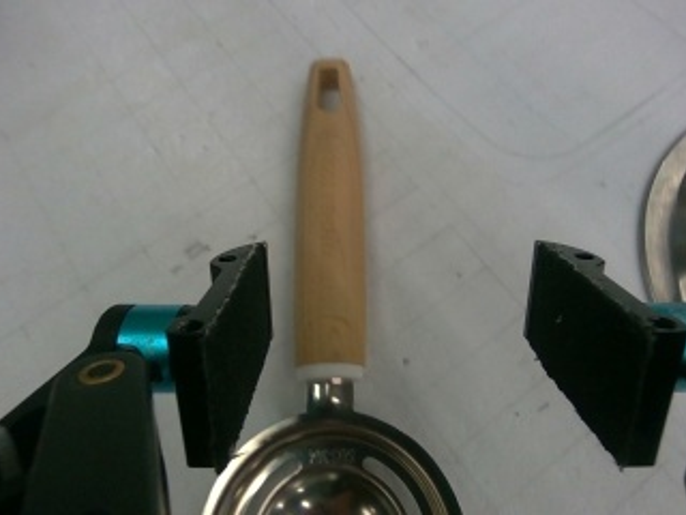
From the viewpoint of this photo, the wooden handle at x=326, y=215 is 0.15 m away.
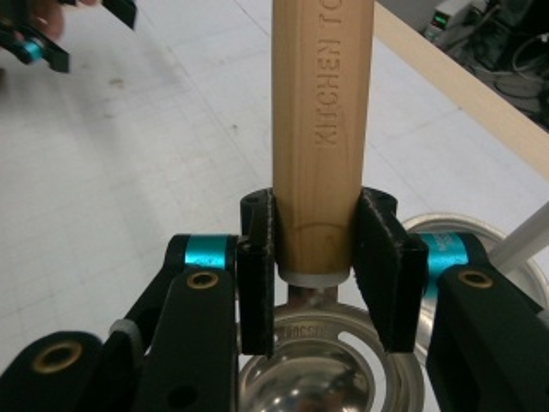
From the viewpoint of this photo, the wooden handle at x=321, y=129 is 0.09 m away.
